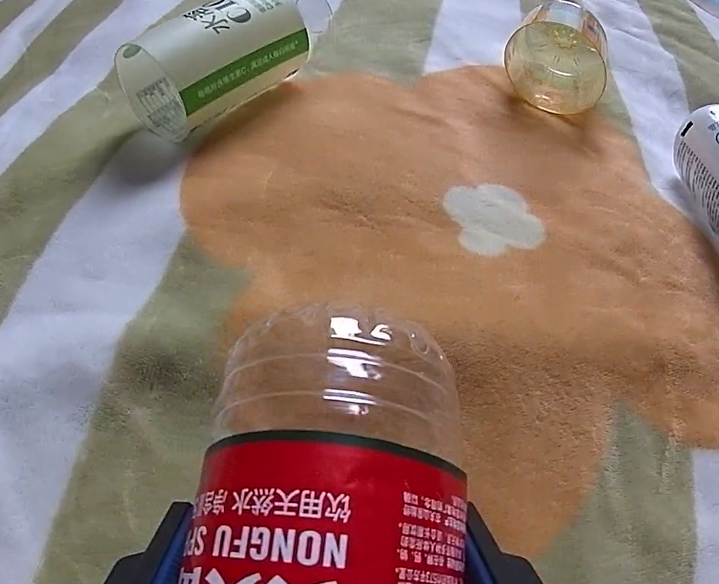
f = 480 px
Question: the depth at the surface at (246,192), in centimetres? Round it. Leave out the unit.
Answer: 19

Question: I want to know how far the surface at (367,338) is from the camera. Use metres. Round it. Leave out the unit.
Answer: 0.10

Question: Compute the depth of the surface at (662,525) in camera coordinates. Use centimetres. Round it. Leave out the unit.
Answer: 12

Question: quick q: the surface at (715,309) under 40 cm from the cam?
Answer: yes

